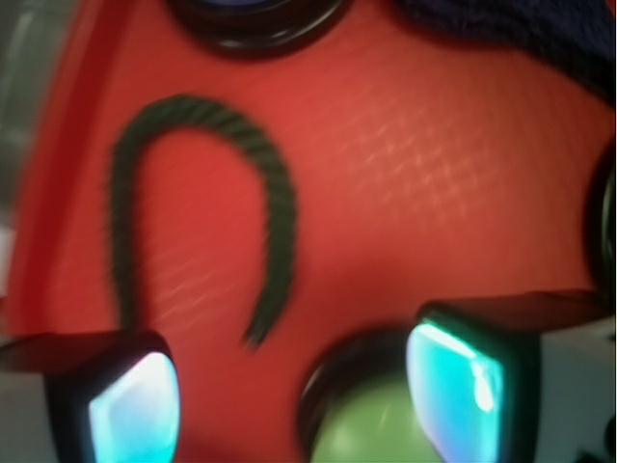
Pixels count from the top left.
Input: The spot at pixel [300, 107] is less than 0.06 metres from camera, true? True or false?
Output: False.
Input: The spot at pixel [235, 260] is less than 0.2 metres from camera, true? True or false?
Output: True.
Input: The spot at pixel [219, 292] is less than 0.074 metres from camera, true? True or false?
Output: False.
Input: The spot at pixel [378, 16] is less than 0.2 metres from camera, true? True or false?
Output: True.
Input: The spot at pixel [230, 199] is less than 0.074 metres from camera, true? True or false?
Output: False.
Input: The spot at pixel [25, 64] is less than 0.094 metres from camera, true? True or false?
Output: False.
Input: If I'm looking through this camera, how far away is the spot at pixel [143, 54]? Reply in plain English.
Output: The z-distance from the camera to the spot at pixel [143, 54] is 0.130 metres.
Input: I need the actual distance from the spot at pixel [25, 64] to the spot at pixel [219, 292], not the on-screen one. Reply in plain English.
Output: The vector from the spot at pixel [25, 64] to the spot at pixel [219, 292] has a length of 0.154 metres.
